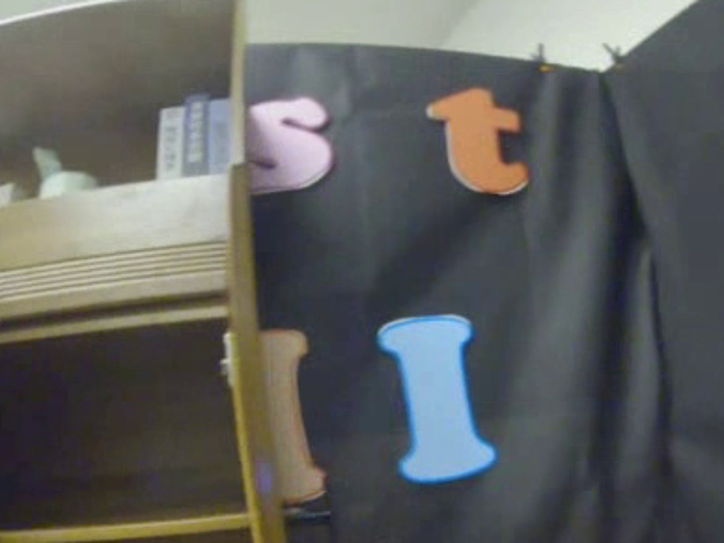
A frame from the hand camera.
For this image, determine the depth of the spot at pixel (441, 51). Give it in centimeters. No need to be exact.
Somewhere near 132 centimeters.
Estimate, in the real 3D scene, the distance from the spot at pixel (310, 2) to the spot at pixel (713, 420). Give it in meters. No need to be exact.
I'd say 2.61 meters.
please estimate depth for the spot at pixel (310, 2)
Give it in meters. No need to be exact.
Looks like 2.60 meters.
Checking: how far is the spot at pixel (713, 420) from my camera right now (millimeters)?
Around 852 millimeters.
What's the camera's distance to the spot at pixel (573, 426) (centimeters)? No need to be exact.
I'd estimate 95 centimeters.
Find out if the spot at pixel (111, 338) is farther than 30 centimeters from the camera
yes
